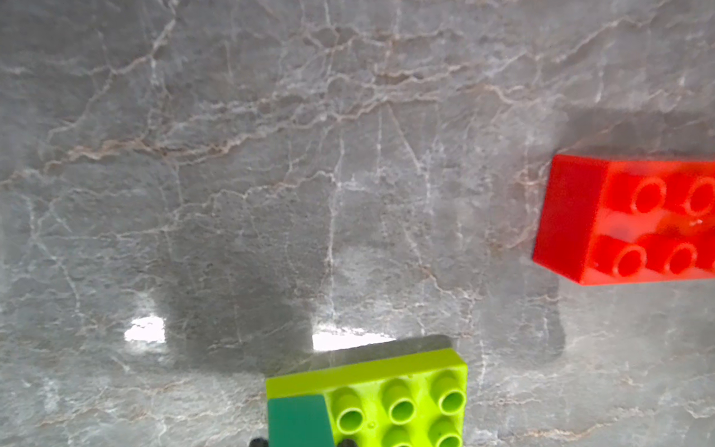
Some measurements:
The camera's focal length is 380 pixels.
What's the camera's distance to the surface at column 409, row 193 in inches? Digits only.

4.2

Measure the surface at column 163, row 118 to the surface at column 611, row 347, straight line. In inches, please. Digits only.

6.4

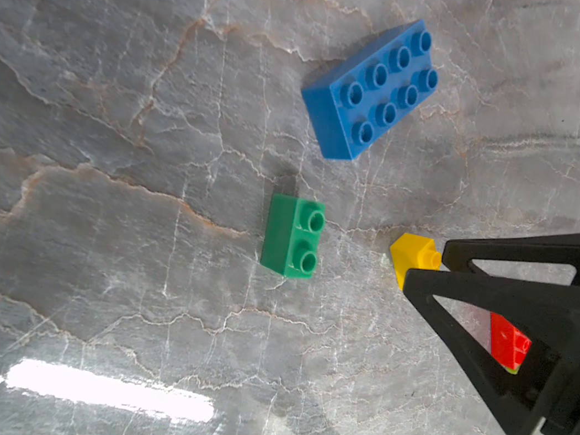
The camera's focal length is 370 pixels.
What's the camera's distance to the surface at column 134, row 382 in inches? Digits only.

5.4

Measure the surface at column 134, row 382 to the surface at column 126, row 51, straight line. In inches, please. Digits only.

4.5

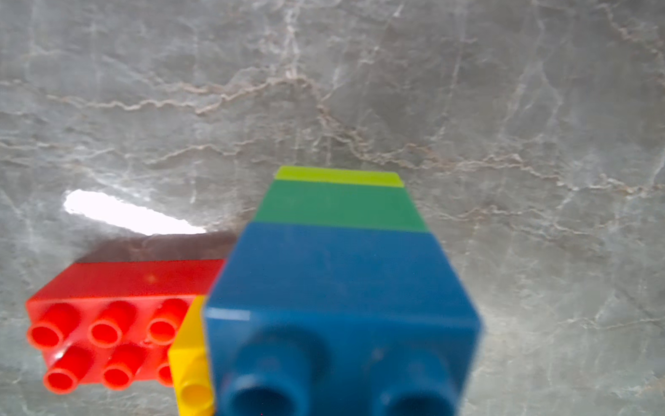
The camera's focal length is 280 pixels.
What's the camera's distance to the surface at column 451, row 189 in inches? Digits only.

4.2

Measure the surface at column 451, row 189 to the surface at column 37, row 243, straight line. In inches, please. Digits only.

5.8

